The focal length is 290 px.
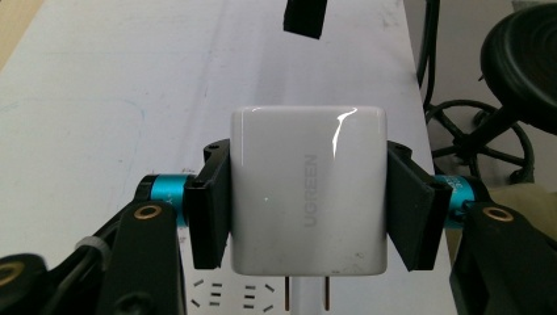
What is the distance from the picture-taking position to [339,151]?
0.079m

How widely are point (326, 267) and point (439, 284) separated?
0.649ft

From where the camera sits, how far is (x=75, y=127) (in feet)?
1.017

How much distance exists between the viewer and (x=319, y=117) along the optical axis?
77 mm

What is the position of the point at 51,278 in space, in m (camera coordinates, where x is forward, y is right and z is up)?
(0.057, -0.046, -0.024)

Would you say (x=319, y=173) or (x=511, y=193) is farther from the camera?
(x=511, y=193)

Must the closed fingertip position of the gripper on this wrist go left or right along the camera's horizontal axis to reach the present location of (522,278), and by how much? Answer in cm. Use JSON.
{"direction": "right", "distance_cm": 3.5}

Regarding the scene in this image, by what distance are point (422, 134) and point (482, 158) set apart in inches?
34.68

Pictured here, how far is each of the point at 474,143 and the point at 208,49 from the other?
83.4cm

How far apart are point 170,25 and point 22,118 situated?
0.660ft

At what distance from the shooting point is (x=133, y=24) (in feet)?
1.224

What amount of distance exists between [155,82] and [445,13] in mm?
1385

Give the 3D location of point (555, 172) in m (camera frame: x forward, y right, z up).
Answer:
(0.952, 0.928, -0.050)

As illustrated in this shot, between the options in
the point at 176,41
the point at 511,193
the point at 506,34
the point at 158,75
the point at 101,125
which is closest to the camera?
the point at 101,125

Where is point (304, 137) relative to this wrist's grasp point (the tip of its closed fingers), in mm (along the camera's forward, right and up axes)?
(-35, -3, 13)

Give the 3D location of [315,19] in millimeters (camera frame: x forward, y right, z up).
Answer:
(171, 22, 84)

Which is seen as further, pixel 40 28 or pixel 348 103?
pixel 40 28

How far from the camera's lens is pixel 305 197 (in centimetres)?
8.1

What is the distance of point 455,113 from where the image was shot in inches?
40.42

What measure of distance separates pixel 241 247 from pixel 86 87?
345 millimetres

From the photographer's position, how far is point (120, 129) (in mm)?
307

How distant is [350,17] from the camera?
36.0cm

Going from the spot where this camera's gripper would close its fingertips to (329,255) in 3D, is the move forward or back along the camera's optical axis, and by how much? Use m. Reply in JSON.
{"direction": "back", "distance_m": 0.027}

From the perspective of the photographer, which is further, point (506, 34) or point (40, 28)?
point (506, 34)

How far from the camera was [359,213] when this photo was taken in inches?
3.28

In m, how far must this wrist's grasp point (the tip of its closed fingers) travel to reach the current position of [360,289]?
0.166

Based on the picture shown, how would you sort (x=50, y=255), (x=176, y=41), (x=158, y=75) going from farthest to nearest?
(x=176, y=41)
(x=158, y=75)
(x=50, y=255)
